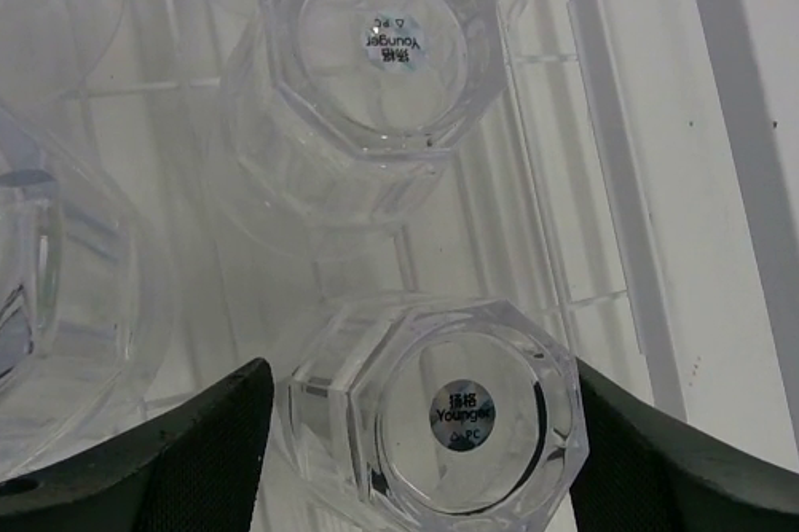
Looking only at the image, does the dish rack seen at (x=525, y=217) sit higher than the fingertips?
Yes.
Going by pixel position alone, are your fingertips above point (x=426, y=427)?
Yes.
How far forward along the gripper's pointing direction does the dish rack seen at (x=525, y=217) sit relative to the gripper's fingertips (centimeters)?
It's 10.3 centimeters.
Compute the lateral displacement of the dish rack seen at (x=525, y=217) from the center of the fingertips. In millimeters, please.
46 millimeters right.
